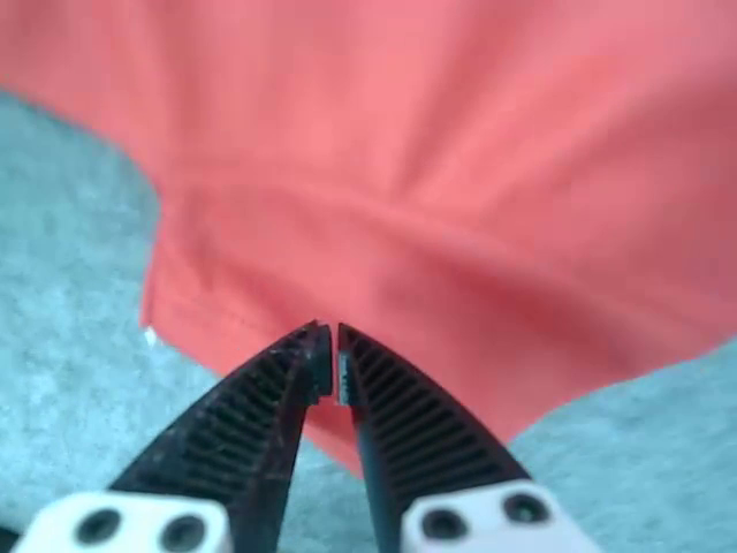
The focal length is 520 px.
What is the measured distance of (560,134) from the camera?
4.86 inches

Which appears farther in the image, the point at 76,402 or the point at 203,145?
the point at 76,402

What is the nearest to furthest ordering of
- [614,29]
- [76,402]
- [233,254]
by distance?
[614,29] < [233,254] < [76,402]

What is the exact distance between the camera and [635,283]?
5.39 inches

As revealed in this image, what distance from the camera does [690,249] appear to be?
0.134 metres

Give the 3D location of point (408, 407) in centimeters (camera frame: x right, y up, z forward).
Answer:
(0.9, -2.7, 10.2)

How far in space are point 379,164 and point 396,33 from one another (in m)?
0.029

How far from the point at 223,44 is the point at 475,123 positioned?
61 millimetres

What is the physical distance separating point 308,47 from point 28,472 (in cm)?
16.3

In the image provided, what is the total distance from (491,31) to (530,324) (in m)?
0.075

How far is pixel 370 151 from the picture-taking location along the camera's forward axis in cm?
12.9

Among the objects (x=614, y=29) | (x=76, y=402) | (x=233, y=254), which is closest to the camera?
(x=614, y=29)

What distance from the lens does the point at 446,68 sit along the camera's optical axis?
4.74 inches

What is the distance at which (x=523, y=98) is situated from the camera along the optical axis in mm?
122

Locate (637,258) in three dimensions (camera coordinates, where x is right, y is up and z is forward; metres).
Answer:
(0.070, 0.003, 0.135)

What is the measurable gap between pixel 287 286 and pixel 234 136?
0.136 ft

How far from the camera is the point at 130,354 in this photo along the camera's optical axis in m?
0.153

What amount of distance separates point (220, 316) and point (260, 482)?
6.7 cm

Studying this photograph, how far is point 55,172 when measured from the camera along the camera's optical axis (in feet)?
0.430

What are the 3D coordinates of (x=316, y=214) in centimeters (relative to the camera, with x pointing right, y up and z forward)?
(-1.2, 1.4, 13.6)

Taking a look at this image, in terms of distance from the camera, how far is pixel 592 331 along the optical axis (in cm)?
14.3

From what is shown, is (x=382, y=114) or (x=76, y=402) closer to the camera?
(x=382, y=114)

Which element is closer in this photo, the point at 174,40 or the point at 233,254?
the point at 174,40
